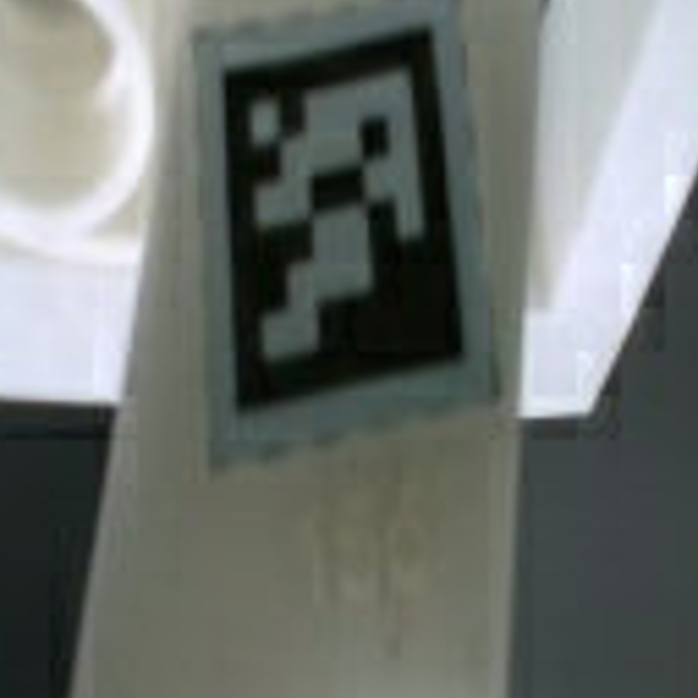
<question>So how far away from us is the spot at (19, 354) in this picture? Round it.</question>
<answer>About 15cm.</answer>
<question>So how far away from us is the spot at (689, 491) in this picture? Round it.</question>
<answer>About 27cm.</answer>
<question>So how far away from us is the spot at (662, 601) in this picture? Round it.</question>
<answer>About 30cm.</answer>
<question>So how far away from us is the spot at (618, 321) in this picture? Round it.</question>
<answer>About 18cm.</answer>
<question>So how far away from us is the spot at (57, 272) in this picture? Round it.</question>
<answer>About 15cm.</answer>
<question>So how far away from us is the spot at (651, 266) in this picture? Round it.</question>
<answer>About 17cm.</answer>
